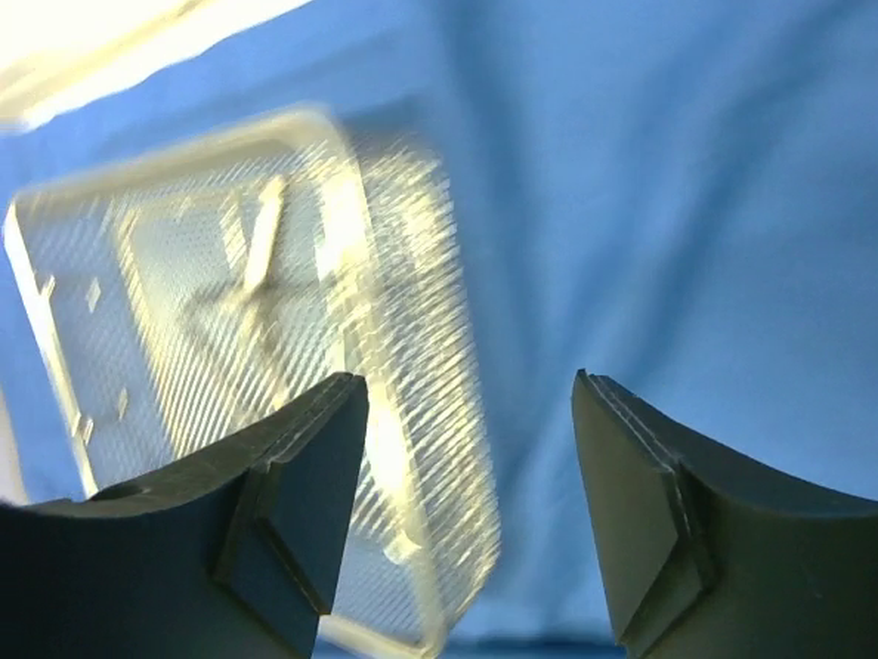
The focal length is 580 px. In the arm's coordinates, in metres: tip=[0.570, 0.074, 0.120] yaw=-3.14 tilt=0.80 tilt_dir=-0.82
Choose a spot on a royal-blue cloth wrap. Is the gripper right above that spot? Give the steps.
Royal-blue cloth wrap: at (708, 172)
Spot straight below the gripper: (618, 280)
Gap right in the image ≈ 0.029 m
Gap up in the image ≈ 0.045 m
Image right, in the arm's axes = (cos(yaw), sin(yaw)) = (cos(-3.14), sin(-3.14)) = (-1.000, -0.002)
Image up, in the arm's axes = (-sin(yaw), cos(yaw)) = (0.002, -1.000)
Move = gap right × image right + gap up × image up = 0.029 × (-1.000, -0.002) + 0.045 × (0.002, -1.000) = (-0.029, -0.045) m
Goal = tip + move = (0.570, 0.074) + (-0.029, -0.045) = (0.541, 0.029) m
Distance to move = √((-0.029)² + (-0.045)²) = 0.054 m
Lined up (within 0.02 m)? 0.054 ≥ 0.02, so no
